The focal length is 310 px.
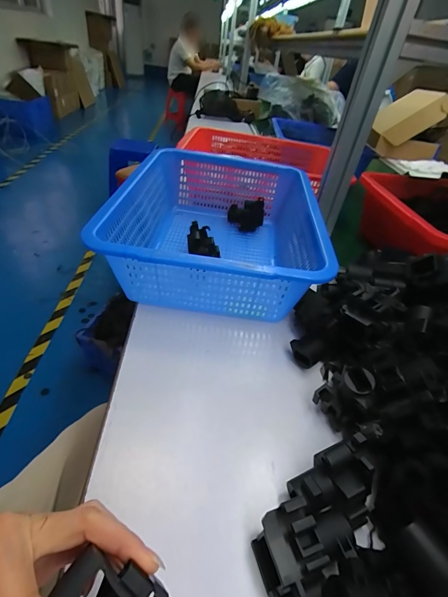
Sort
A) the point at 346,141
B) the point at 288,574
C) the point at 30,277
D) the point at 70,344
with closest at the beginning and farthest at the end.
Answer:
the point at 288,574 → the point at 346,141 → the point at 70,344 → the point at 30,277

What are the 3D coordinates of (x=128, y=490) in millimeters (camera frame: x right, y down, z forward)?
(-83, 167, 270)

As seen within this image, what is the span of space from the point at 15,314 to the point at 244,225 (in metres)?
1.355

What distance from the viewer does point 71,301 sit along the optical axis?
151.9 cm

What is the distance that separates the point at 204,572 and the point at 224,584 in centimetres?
1.6

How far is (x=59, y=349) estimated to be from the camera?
1243 mm

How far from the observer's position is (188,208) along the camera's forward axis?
67.4cm

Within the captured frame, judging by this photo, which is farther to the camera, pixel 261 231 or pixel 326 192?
pixel 261 231

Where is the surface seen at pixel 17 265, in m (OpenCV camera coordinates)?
(-1.153, -0.182, 1.732)

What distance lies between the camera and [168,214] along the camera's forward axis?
2.084 ft

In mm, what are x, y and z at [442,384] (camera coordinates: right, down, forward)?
(208, 82, 295)

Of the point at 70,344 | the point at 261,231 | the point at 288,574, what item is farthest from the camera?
the point at 70,344

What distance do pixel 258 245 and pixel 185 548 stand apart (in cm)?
47.1

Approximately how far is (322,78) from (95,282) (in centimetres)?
206.7

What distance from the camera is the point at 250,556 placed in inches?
9.55

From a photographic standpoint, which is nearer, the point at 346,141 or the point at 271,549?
the point at 271,549

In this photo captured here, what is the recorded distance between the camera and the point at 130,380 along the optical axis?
352 millimetres

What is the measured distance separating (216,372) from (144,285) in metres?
0.145

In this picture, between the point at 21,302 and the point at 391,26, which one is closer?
the point at 391,26

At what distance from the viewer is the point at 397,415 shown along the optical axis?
27.1 centimetres

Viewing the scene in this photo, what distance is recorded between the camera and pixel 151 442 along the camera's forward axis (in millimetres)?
306

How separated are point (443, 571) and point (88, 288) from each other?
1.635 meters

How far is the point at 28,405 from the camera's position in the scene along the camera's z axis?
42.50 inches
